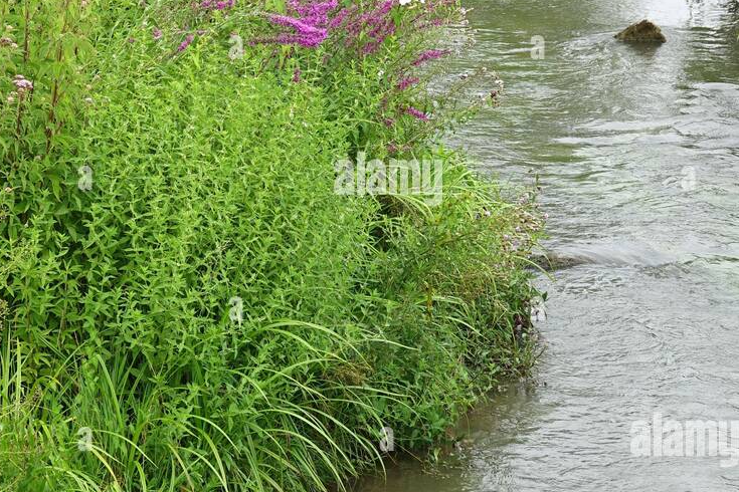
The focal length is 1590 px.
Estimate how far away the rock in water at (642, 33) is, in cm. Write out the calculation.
Edges: (614, 37), (665, 38)
Actual size ≈ 35.0 cm
Size in the image = √((665 - 614)² + (38 - 37)²) = 51 px
Depth = focal length × actual size / size in the image = 1590 × 35.0 / 51 = 1091.2 cm
